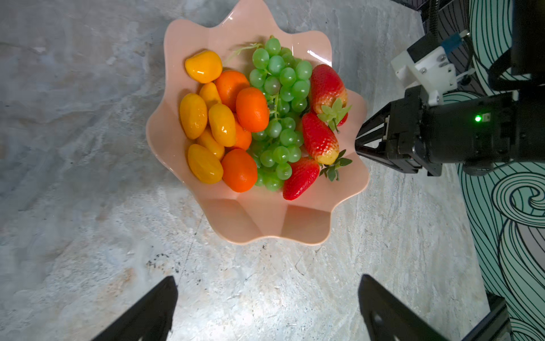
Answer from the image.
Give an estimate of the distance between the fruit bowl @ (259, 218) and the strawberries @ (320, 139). about 0.105m
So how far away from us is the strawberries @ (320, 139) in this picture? about 0.212m
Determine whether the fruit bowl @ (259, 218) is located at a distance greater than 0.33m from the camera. no
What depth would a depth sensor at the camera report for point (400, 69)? about 0.228m
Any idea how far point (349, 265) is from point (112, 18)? about 0.420m
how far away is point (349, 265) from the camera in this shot about 0.290m
